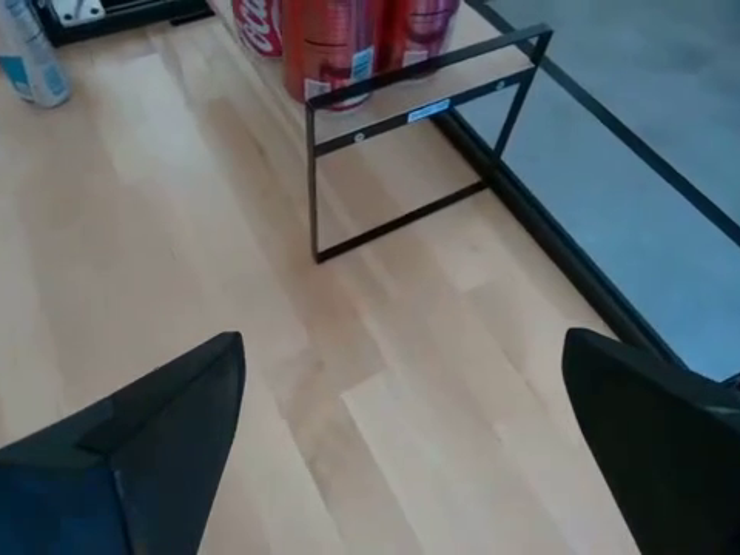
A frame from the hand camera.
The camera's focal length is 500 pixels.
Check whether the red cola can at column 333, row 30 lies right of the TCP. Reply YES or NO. NO
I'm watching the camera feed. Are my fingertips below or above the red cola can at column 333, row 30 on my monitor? below
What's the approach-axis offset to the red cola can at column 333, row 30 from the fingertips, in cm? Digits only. 23.1
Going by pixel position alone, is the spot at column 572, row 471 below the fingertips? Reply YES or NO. YES
